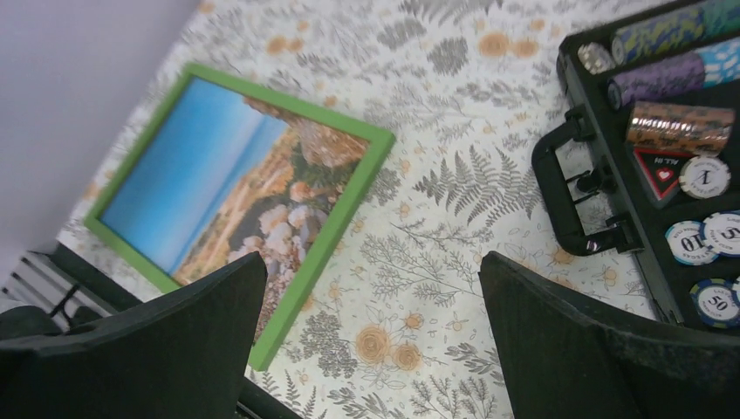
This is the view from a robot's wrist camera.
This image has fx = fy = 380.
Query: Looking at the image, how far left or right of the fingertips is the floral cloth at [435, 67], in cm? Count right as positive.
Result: +8.6
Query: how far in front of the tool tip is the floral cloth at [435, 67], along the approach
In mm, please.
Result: 403
